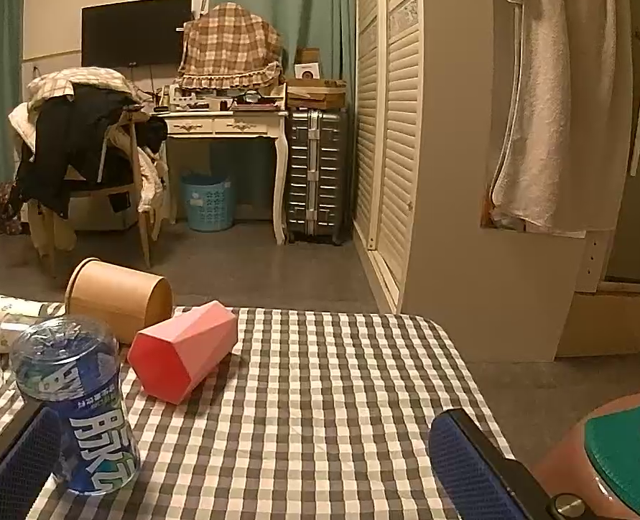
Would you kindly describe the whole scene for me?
This is an indoor room with a checkered cloth in the foreground, holding a brown cup, a pink faceted cup and a clear plastic container with a blue label. Behind it are a white desk, a chair piled with clothes and a hard-shell suitcase. White louvered doors and a hanging pale towel are on the right.
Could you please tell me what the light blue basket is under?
The light blue basket is under the white desk.
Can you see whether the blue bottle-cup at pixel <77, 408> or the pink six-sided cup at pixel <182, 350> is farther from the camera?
the pink six-sided cup
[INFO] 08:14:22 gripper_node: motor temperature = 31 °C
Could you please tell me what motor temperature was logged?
The logged motor temperature was 31 °C.
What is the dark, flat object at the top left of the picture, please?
A flat-screen TV or monitor
